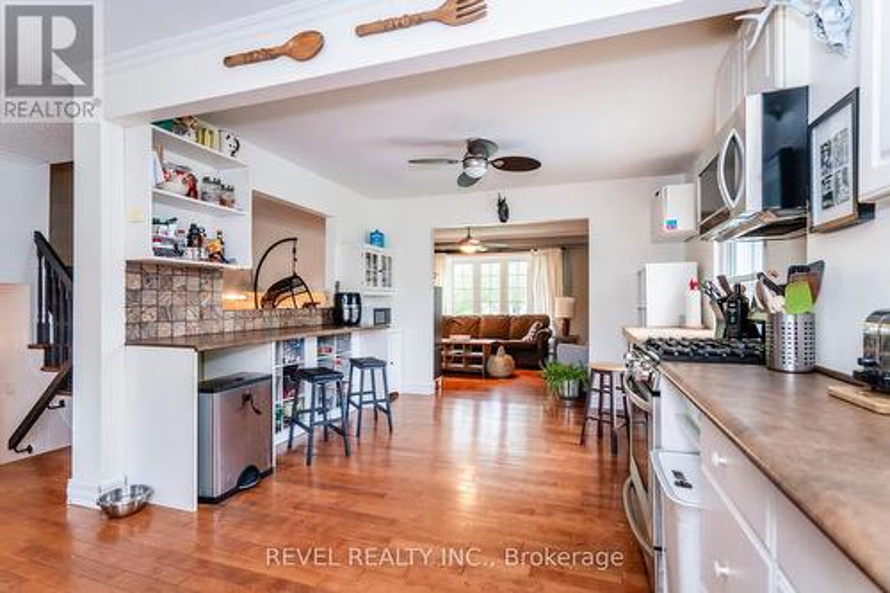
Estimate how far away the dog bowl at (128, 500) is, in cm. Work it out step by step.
Edges: (98, 506), (153, 492)
Actual size ≈ 29.7 cm
Size in pixels = √((153 - 98)² + (506 - 492)²) = 57 px
Focal length ≈ 450 px
Depth = focal length × actual size / size in pixels = 450 × 29.7 / 57 = 234.5 cm
